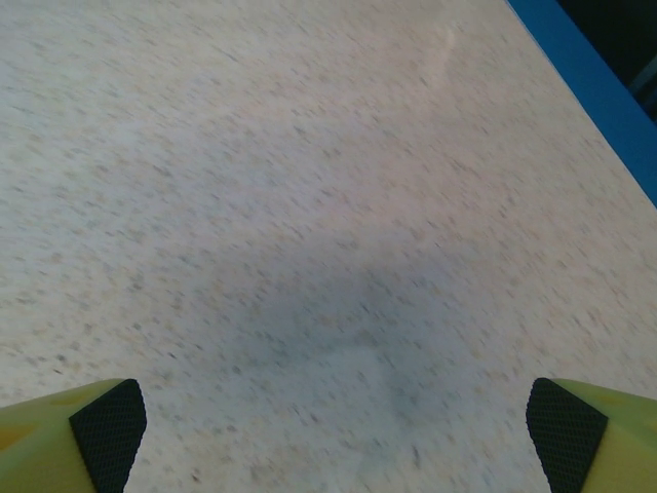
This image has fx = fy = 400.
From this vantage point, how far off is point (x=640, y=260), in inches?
9.3 inches
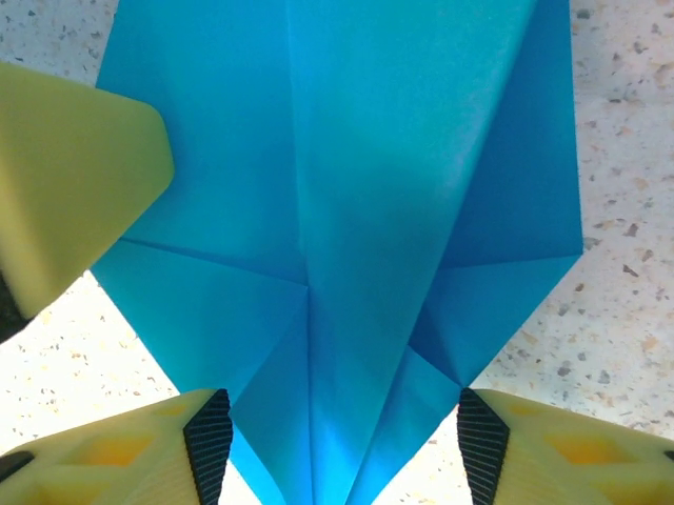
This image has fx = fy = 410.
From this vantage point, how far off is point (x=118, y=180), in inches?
2.7 inches
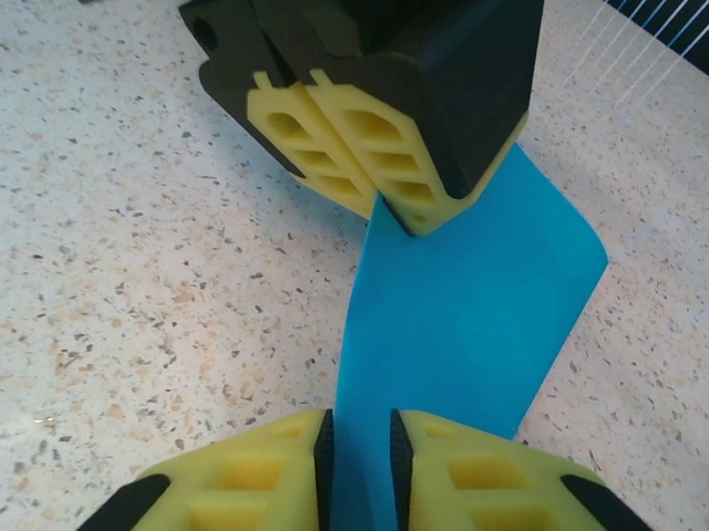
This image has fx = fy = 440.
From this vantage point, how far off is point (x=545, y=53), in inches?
13.4 inches
